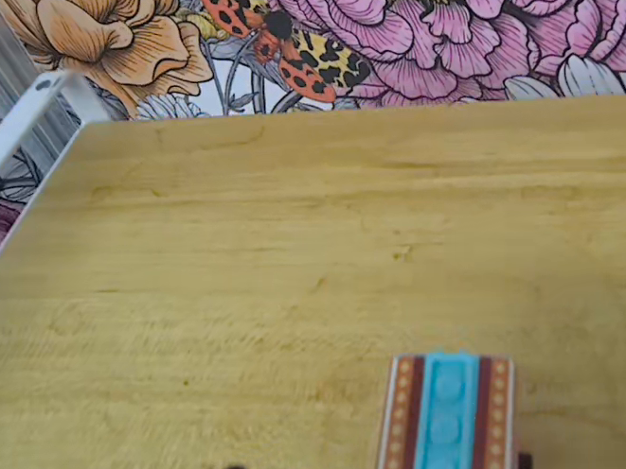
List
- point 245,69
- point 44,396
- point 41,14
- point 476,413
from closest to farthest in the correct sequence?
point 476,413
point 44,396
point 245,69
point 41,14

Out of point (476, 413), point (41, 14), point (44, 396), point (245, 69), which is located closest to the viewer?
point (476, 413)

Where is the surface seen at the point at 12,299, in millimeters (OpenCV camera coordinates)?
(-85, 16, 220)

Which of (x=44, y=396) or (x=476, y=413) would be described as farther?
(x=44, y=396)

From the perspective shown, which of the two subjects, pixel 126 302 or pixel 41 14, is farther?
pixel 41 14

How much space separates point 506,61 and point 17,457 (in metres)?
0.344

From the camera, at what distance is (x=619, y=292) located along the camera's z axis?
0.158 m

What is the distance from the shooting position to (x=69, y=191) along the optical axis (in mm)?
245

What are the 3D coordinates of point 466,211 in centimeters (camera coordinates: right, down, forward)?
(4.7, -0.6, 18.9)

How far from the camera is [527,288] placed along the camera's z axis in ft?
0.547

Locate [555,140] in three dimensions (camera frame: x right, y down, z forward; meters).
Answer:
(0.080, -0.028, 0.196)

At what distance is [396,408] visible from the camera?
4.89 inches

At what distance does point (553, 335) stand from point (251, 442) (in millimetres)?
77

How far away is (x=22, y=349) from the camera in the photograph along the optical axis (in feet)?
0.677

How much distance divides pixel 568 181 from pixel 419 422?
9.7 centimetres

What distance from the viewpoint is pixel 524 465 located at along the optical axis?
0.140 meters

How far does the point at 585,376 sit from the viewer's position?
149 millimetres

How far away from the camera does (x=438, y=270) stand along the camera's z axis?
0.179 metres

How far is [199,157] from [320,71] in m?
0.306

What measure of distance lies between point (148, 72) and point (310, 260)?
508 mm

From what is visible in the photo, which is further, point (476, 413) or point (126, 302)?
point (126, 302)

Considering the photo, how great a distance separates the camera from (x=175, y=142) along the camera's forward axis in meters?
0.248

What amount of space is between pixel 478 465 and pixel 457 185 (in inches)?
3.86
